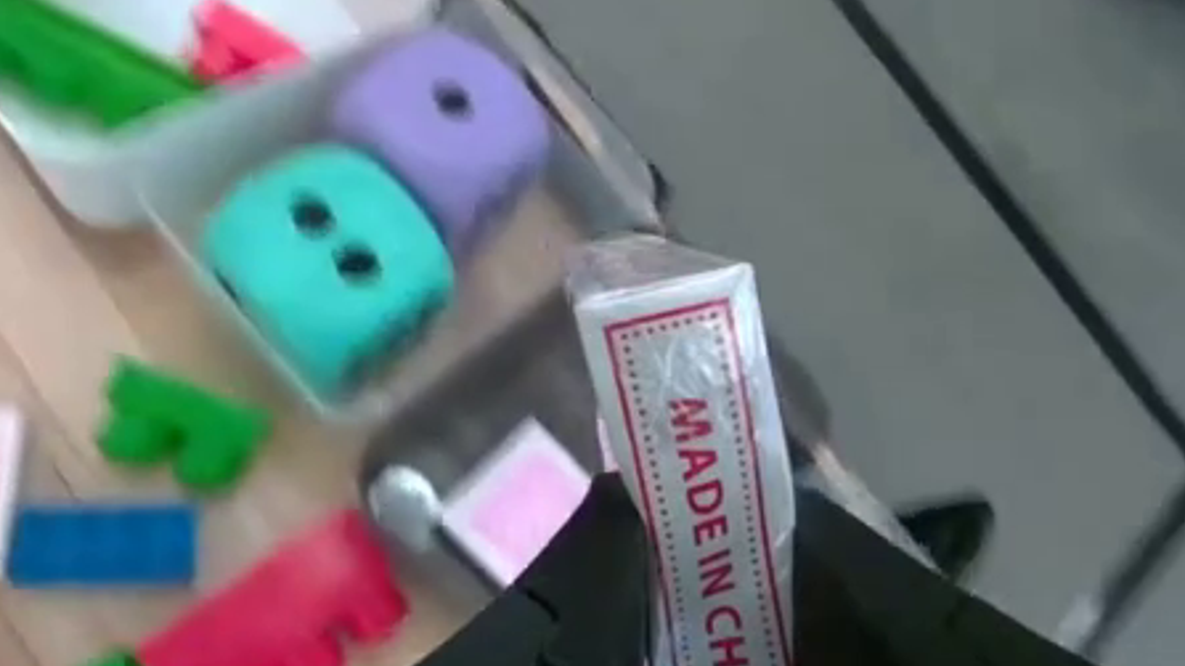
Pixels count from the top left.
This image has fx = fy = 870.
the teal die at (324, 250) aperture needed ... 9 centimetres
